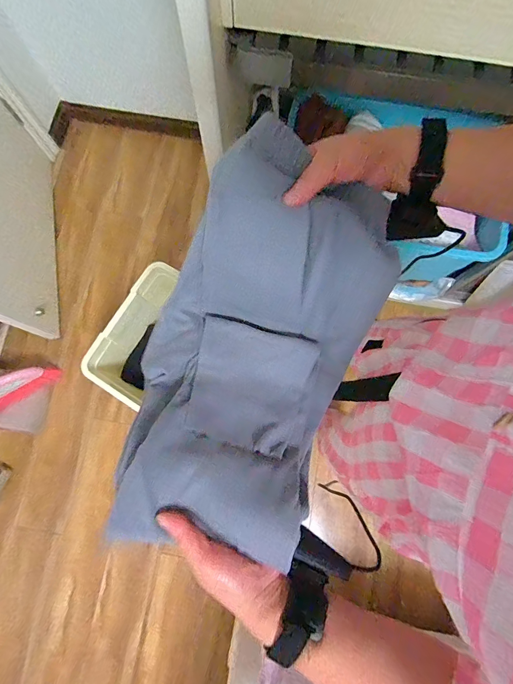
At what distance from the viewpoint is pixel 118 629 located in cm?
124.4

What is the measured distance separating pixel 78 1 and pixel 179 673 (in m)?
2.397

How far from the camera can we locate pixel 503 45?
0.546 meters

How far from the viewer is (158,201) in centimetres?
147.3

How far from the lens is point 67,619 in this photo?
121.4 cm

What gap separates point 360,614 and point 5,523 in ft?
4.669

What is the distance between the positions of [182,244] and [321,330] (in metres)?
1.255

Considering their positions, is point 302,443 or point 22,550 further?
point 22,550

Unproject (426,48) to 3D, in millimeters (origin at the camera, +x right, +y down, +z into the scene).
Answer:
(280, -482, 566)

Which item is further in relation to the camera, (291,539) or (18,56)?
(18,56)

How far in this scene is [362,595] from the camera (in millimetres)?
320

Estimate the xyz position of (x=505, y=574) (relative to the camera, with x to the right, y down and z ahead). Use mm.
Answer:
(142, 133, 197)

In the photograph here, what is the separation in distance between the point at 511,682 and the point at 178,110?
184.4cm

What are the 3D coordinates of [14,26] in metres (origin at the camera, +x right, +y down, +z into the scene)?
(-0.876, -1.145, 1.251)

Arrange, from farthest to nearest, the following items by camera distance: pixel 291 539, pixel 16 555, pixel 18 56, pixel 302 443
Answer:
pixel 18 56, pixel 16 555, pixel 302 443, pixel 291 539

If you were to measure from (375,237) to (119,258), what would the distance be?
137.4cm

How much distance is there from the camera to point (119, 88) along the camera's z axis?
57.48 inches

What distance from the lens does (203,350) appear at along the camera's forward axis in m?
0.399

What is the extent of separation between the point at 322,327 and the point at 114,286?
1300 mm

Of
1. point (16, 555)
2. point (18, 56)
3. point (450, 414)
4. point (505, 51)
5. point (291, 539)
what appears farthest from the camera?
point (18, 56)

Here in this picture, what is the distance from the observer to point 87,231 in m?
1.471

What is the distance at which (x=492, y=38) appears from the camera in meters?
0.539

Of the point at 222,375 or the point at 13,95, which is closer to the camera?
the point at 222,375
